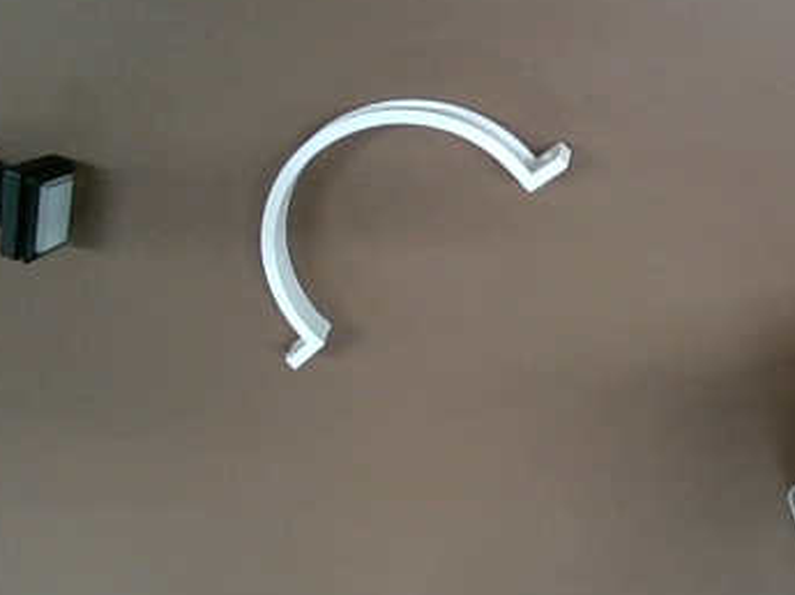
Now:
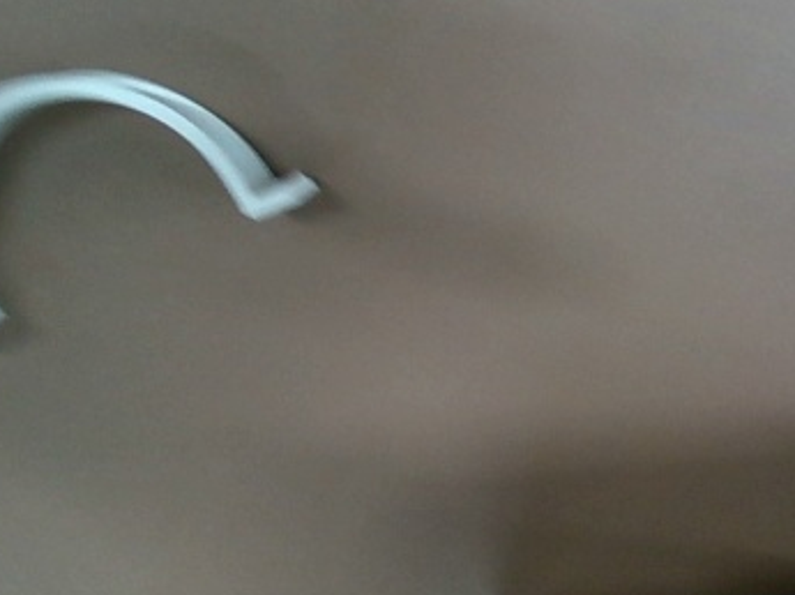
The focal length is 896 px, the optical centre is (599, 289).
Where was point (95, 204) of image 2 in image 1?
[392, 213]
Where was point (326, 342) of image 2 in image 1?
[601, 280]
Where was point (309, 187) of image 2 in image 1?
[566, 152]
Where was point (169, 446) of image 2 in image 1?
[488, 398]
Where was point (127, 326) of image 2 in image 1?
[437, 308]
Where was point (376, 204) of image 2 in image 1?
[623, 152]
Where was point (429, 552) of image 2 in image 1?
[718, 435]
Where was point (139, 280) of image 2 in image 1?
[439, 267]
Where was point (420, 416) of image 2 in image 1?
[691, 322]
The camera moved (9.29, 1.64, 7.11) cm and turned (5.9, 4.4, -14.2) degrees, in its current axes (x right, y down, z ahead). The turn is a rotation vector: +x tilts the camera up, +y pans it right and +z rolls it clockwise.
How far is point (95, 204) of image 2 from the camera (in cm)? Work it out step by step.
Same point in image 1: (392, 213)
Lens distortion: small
Without the rotation = (392, 213) rotated by (-5.9, -4.4, 14.2) degrees = (334, 246)
Disparity in x = 334 − 95 = 239 px
Pixels from centre = 334 − 599 = -265 px
Depth = (focal length × move right − pixels from centre × move ahead) ÷ disparity = (896 × 9.29 − (-265) × 7.11) ÷ 239 = (8323.84 − (-1884.15)) ÷ 239 = 10207.99 ÷ 239 = 42.7 cm
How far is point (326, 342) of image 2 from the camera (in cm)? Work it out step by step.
Same point in image 1: (601, 280)
Lens distortion: small
Without the rotation = (601, 280) rotated by (-5.9, -4.4, 14.2) degrees = (523, 364)
Disparity in x = 523 − 326 = 197 px
Pixels from centre = 523 − 599 = -76 px
Depth = (focal length × move right − pixels from centre × move ahead) ÷ disparity = (896 × 9.29 − (-76) × 7.11) ÷ 197 = (8323.84 − (-540.36)) ÷ 197 = 8864.2 ÷ 197 = 45.0 cm
